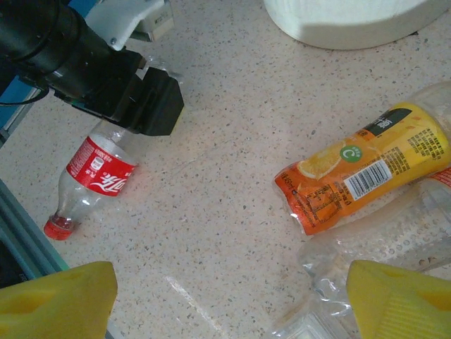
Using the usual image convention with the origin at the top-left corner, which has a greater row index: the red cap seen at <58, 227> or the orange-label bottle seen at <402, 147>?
the red cap
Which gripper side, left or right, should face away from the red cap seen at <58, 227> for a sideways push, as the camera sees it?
right
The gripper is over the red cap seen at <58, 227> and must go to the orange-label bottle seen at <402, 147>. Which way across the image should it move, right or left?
right
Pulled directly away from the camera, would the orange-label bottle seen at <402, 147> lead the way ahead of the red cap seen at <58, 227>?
no
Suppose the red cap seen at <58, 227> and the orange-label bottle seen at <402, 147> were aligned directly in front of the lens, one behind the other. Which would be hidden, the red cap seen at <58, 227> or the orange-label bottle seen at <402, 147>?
the red cap
